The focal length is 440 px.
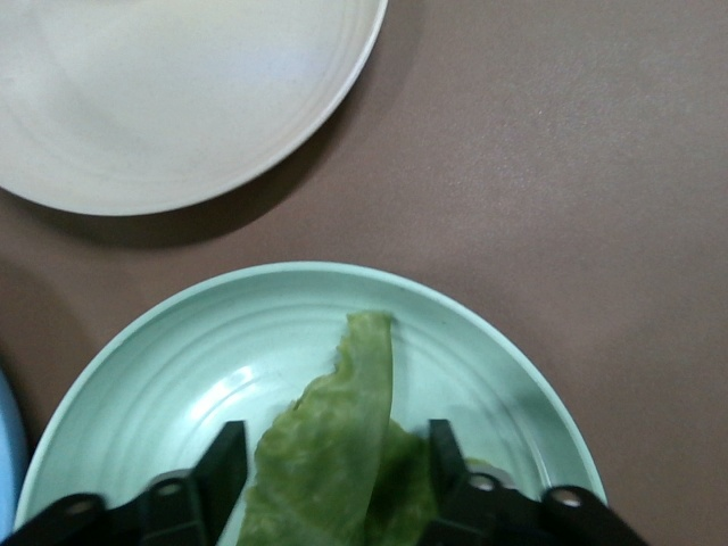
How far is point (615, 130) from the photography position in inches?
6.81

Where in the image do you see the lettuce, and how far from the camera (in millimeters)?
(330, 449), 145 millimeters

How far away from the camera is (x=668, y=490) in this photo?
0.160m

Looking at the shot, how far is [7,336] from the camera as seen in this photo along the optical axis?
17.8 cm

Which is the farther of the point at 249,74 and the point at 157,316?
the point at 249,74

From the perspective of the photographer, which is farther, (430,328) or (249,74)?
(249,74)

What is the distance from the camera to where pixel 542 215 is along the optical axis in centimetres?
17.2

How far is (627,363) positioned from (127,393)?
18.1 centimetres

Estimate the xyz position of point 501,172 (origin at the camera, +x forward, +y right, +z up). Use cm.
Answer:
(17.4, 5.3, 4.1)

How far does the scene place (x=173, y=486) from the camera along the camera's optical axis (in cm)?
11.1

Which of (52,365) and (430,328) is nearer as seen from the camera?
(430,328)

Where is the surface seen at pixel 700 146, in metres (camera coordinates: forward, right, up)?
(0.171, 0.130, 0.050)

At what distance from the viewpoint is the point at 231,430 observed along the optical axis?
0.146 metres

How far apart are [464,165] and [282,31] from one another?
0.298 ft

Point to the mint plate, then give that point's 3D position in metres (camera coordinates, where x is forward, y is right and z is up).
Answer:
[182,364], at (0.154, -0.065, -0.032)

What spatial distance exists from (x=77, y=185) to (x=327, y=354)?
113mm

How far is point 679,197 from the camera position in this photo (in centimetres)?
16.9

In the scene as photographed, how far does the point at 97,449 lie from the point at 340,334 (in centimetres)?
9.1

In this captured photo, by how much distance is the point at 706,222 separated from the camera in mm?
168
